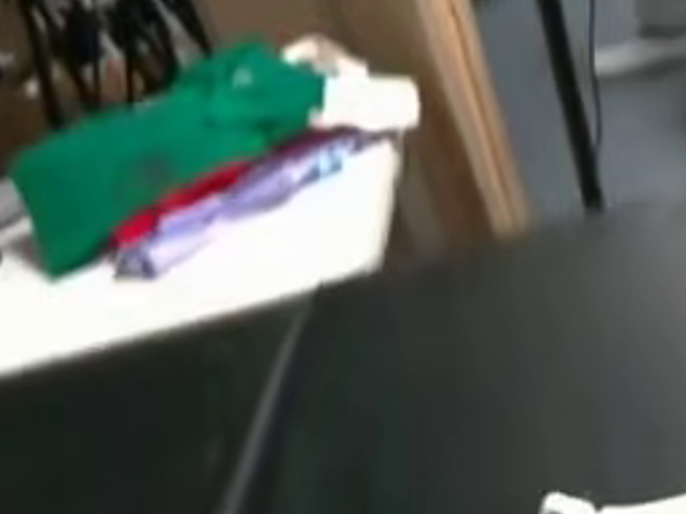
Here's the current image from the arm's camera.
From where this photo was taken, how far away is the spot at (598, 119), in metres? 2.820 metres
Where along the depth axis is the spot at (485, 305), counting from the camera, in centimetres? 50.0 centimetres
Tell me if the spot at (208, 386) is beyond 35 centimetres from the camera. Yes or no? yes
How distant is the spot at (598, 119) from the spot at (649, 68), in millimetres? 666 millimetres
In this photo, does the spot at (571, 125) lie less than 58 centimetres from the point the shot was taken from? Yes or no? no
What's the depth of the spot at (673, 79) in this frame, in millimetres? 3108 millimetres
